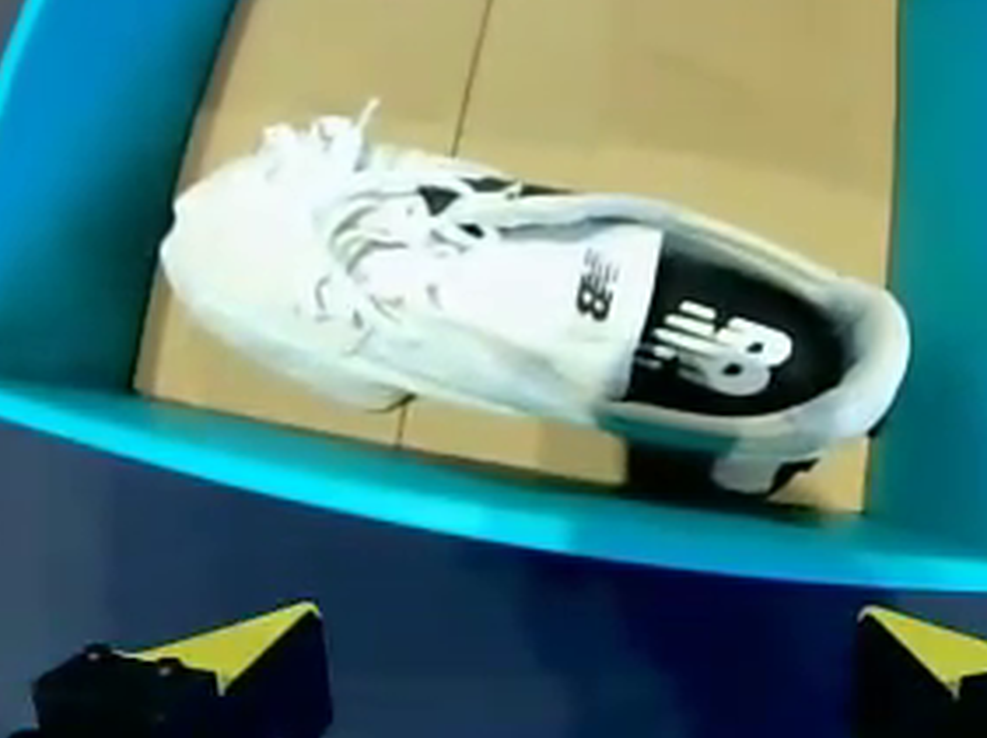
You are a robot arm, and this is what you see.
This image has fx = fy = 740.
How much is the width of the shoe at (376,271)? Use centimeters. No need to be exact.
7
Say the depth of the shoe at (376,271). Use centimeters. No need to be exact.
24
